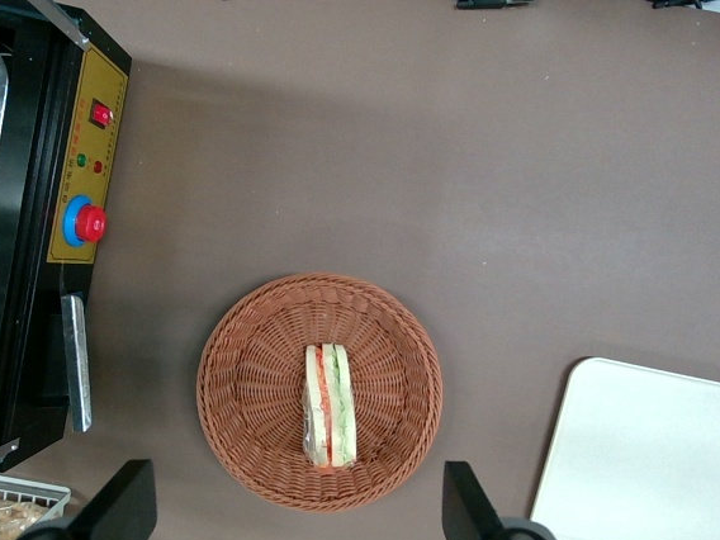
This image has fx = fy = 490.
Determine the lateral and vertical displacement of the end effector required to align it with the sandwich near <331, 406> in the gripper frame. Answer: 0.5 centimeters right / 11.9 centimeters down.
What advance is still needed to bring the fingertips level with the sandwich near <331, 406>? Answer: 37.6 centimeters.
